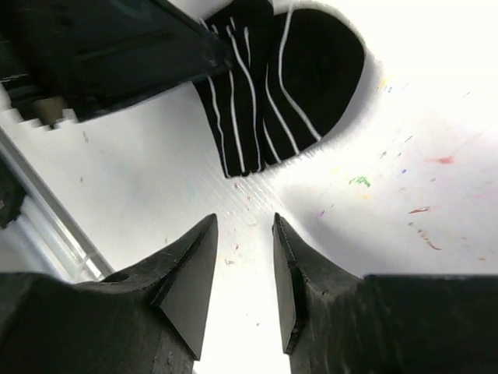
Input: The fabric located at column 288, row 89, left or right of the fingertips, and how much?
1. 2.3 cm left 2. 2.3 cm right
Output: 2
Input: Would the fabric located at column 288, row 89 remain out ahead of the end effector after it moves 12 cm forward?
1. Yes 2. No
Output: 2
